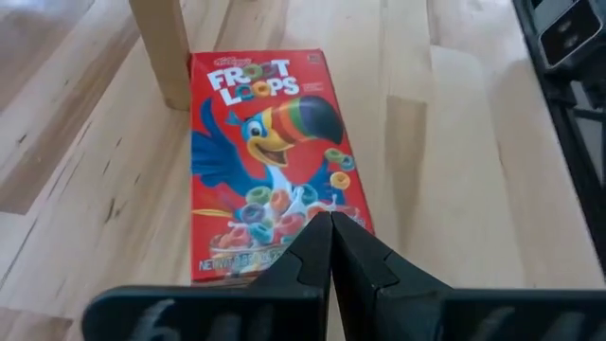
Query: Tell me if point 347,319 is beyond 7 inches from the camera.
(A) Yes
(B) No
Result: (B) No
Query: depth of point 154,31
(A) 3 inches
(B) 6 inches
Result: (B) 6 inches
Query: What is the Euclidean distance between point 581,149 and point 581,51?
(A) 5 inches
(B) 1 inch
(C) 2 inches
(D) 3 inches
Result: (D) 3 inches
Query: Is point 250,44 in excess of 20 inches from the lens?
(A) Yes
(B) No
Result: (B) No
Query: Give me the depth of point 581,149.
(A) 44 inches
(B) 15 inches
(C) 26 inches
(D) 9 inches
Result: (D) 9 inches
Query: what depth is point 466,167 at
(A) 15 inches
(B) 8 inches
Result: (B) 8 inches
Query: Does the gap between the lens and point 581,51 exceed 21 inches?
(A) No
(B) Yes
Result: (A) No
